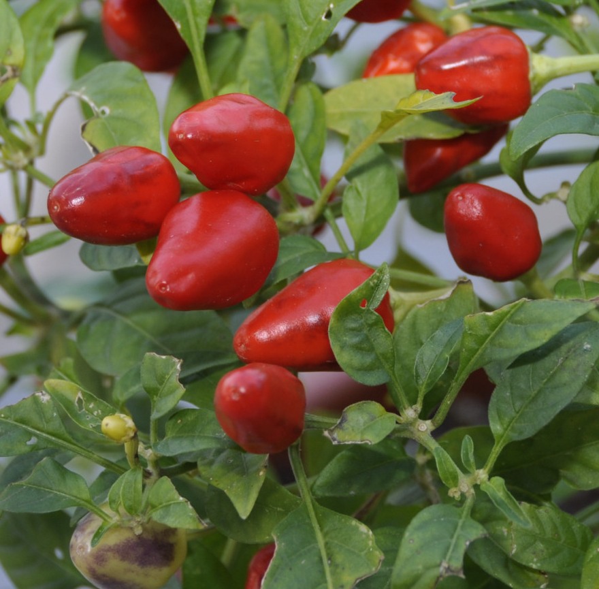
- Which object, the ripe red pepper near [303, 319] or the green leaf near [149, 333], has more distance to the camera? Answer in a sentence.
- Looking at the ripe red pepper near [303, 319] and the green leaf near [149, 333], the one further back is the green leaf.
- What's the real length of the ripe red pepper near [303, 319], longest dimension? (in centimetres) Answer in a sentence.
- The estimated length of the ripe red pepper near [303, 319] is 2.7 cm.
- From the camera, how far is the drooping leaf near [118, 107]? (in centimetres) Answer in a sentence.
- Seen from the camera, the drooping leaf near [118, 107] lies at a depth of 26.6 cm.
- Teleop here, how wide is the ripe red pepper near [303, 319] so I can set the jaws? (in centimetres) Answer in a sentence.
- The real-world width of the ripe red pepper near [303, 319] is close to 1.7 cm.
